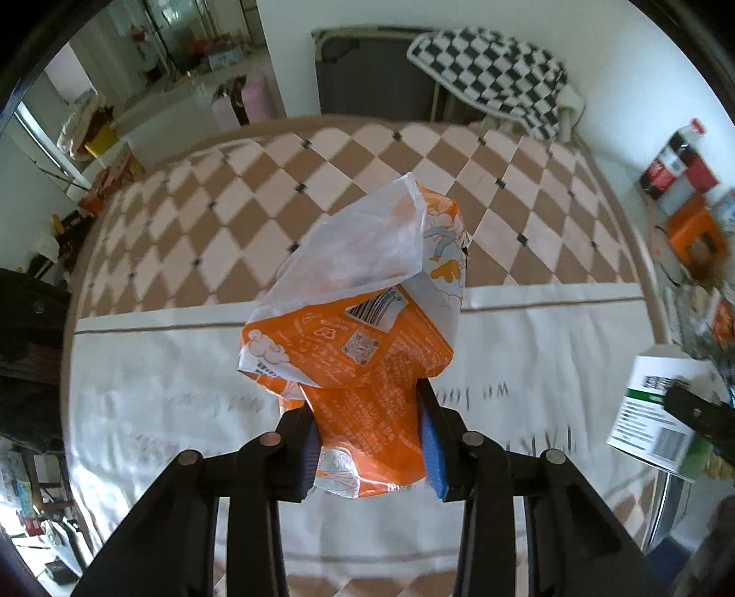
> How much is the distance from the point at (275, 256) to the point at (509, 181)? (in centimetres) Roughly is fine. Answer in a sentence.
The segment joining the point at (275, 256) and the point at (509, 181) has a length of 32 cm.
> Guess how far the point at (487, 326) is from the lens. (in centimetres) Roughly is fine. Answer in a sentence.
The image puts the point at (487, 326) at a depth of 27 cm.
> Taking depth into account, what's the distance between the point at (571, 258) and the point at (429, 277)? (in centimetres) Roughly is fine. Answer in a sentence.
distance from the point at (571, 258) to the point at (429, 277) is roughly 30 cm
